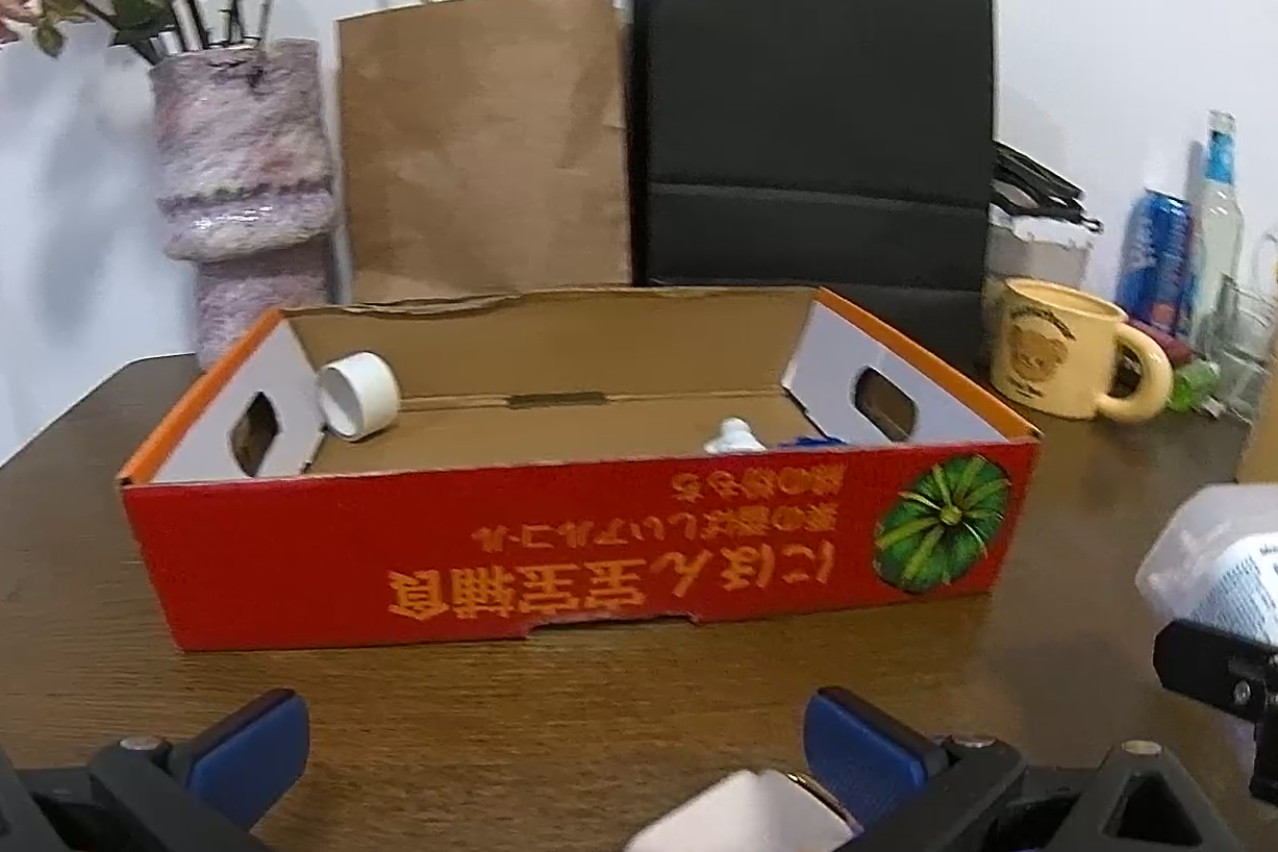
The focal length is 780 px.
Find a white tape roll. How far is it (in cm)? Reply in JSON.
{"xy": [356, 395], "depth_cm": 39.8}
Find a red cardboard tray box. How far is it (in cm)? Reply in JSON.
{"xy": [584, 552], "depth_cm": 25.2}
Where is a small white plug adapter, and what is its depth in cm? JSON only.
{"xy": [733, 851], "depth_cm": 14.4}
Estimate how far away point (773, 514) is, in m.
0.252
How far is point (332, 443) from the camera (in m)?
0.418
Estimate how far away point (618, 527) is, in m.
0.249
